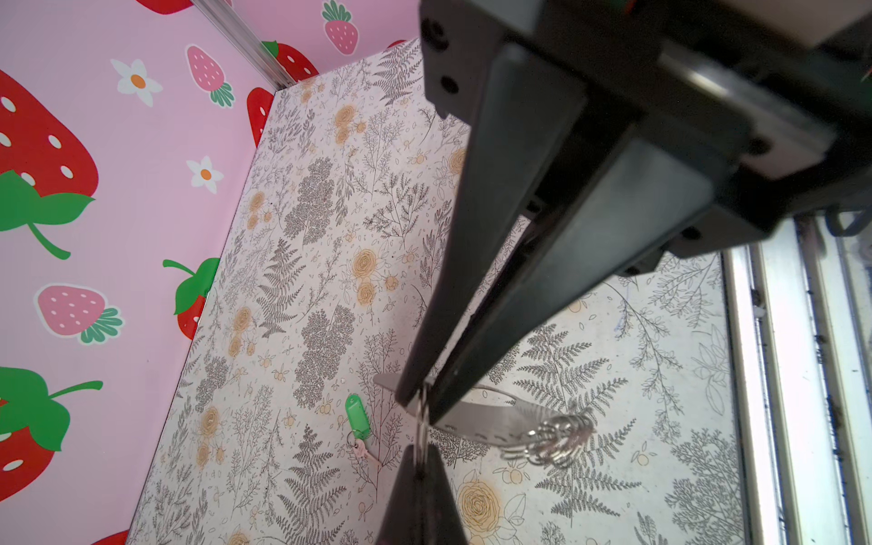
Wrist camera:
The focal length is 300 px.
[request] quick check: the thin green plastic key tag left or right of the tool tip
[reply] left
[request] How far is it, along the gripper's heading, from the fingertips to the thin green plastic key tag in inches?
[reply] 7.4 inches
